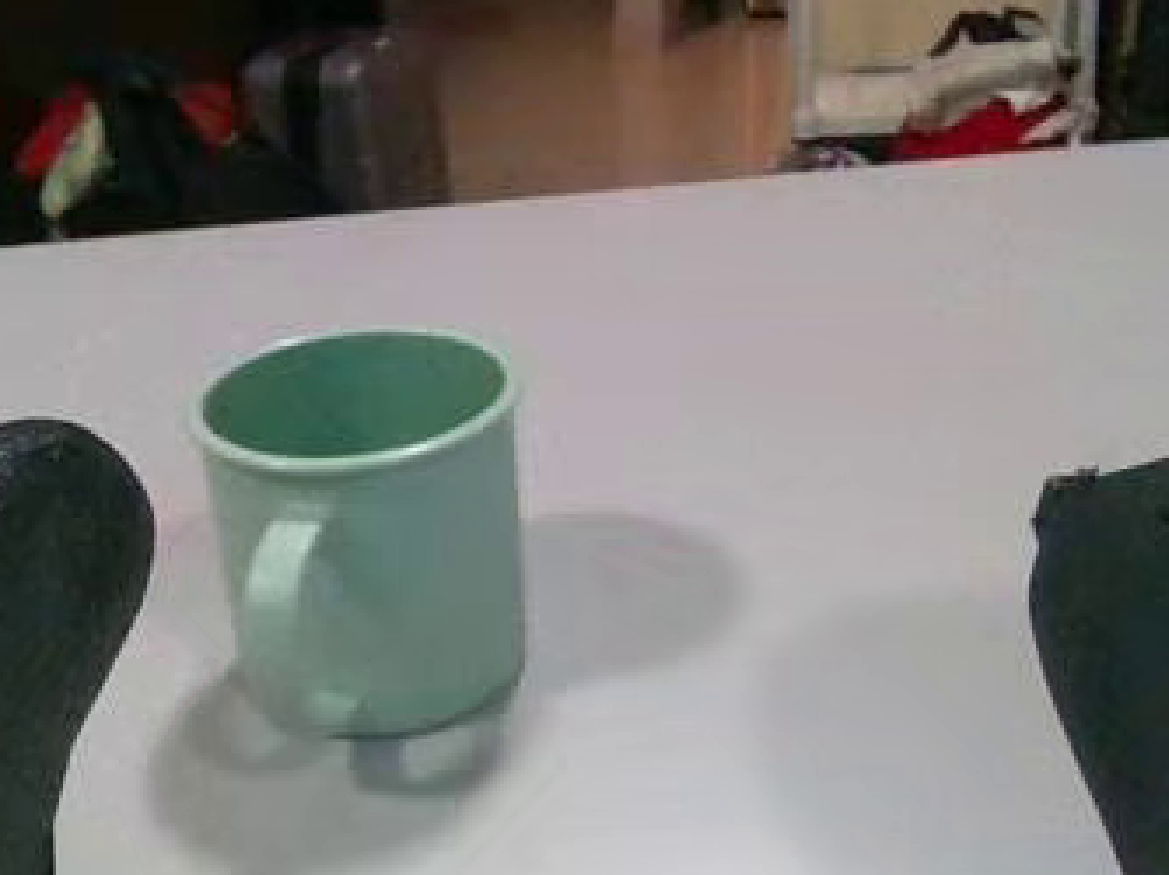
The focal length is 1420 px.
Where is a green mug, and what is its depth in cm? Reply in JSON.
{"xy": [358, 537], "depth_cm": 30.3}
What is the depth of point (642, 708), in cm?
34.7
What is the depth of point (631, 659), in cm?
36.6
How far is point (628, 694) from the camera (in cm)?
35.3
